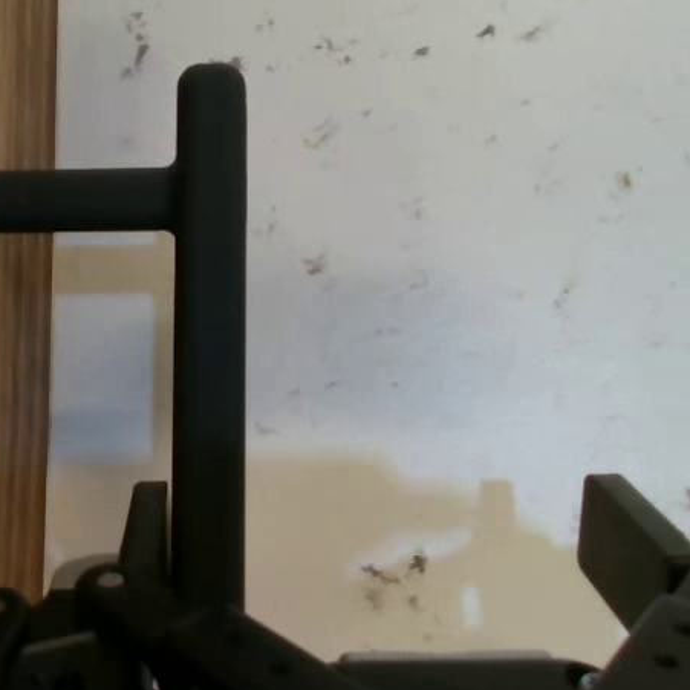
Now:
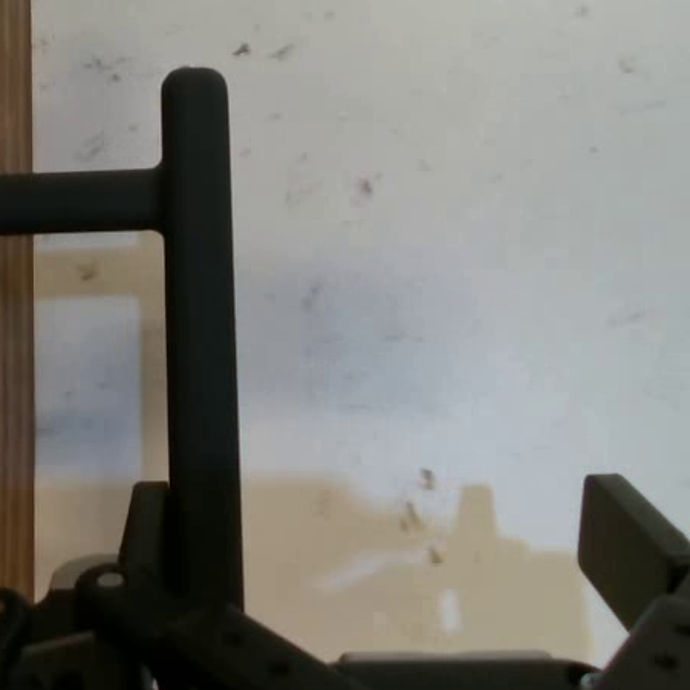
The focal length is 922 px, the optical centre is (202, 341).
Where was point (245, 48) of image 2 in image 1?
[491, 29]
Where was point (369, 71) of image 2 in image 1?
[629, 56]
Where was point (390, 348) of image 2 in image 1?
[652, 355]
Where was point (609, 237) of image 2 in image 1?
out of view
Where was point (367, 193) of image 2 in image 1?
[627, 187]
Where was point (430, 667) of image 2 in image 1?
on the gripper
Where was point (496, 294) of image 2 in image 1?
out of view
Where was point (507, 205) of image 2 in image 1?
out of view
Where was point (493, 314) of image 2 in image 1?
out of view
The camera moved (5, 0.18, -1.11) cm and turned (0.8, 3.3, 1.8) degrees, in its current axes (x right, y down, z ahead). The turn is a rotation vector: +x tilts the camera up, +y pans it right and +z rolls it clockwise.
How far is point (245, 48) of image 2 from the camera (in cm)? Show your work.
In image 1: (491, 29)
Lens distortion: small
Corrected for the turn = (491, 29) rotated by (-0.8, -3.3, -1.8) degrees = (423, 40)
Disparity in x = 423 - 245 = 178 px
Pixels from centre = 423 - 202 = 221 px
Depth = (focal length × move right - pixels from centre × move ahead) / disparity = (922 × 5 - 221 × (-1.11)) / 178 = (4610 - (-245.31)) / 178 = 4855.31 / 178 = 27.3 cm
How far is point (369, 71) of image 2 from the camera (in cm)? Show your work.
In image 1: (629, 56)
Lens distortion: small
Corrected for the turn = (629, 56) rotated by (-0.8, -3.3, -1.8) degrees = (556, 65)
Disparity in x = 556 - 369 = 187 px
Pixels from centre = 556 - 202 = 354 px
Depth = (focal length × move right - pixels from centre × move ahead) / disparity = (922 × 5 - 354 × (-1.11)) / 187 = (4610 - (-392.94)) / 187 = 5002.94 / 187 = 26.8 cm
